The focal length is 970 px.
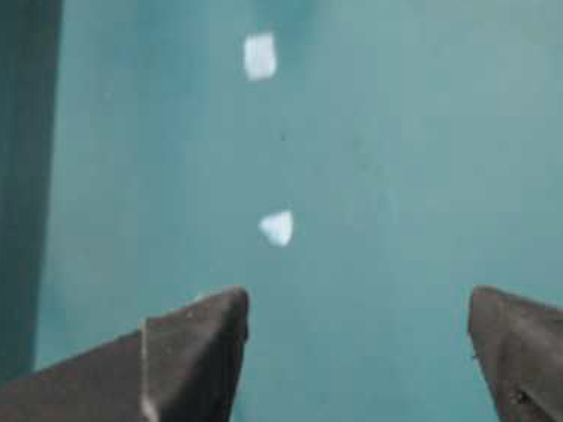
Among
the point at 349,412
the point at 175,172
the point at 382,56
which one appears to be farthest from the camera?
the point at 382,56

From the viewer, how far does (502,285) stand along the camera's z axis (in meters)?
0.288

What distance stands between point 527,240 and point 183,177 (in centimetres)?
11.0

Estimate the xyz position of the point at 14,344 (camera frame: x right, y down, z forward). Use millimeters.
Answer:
(-78, 39, 280)

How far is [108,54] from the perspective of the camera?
13.57 inches

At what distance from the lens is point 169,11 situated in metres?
0.356

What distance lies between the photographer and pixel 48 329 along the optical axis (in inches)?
11.14

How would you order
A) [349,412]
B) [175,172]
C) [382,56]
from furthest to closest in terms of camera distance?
[382,56], [175,172], [349,412]

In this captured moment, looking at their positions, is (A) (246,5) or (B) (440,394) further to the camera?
(A) (246,5)

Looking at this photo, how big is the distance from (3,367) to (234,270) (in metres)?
0.073

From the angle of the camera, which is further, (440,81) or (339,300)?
(440,81)

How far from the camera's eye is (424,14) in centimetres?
35.2

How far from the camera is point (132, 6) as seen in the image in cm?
35.7

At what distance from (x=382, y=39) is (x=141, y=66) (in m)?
0.085

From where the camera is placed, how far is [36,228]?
30.3 centimetres

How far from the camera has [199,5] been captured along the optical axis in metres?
0.357

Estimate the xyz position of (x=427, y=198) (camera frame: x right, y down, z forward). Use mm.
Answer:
(46, -4, 307)

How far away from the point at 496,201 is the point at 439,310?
0.044 m

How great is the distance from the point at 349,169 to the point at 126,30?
99mm

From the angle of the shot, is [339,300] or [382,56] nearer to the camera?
[339,300]

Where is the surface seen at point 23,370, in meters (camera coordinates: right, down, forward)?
(-0.074, 0.046, 0.276)

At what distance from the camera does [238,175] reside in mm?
313

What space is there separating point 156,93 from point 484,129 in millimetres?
110
